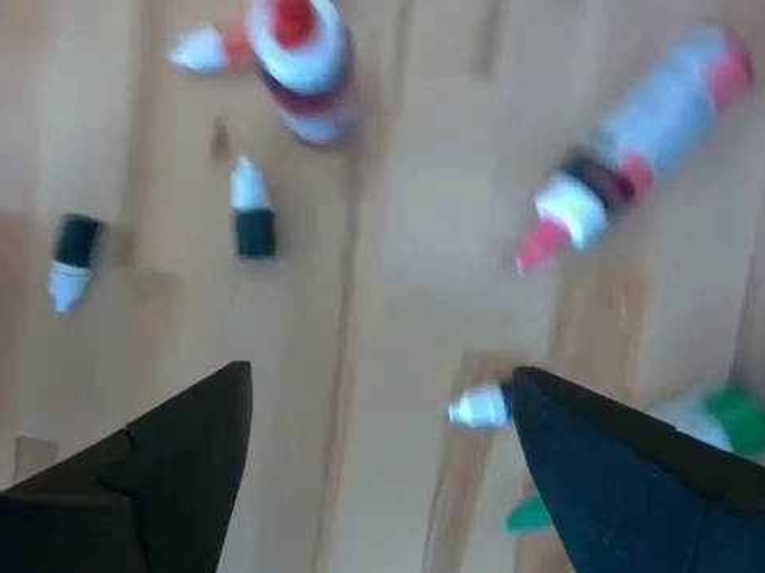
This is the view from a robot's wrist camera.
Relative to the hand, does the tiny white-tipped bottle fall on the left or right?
right
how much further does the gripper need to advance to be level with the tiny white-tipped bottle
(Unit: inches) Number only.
4.5
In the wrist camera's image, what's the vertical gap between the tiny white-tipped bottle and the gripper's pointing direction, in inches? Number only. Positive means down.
3.1
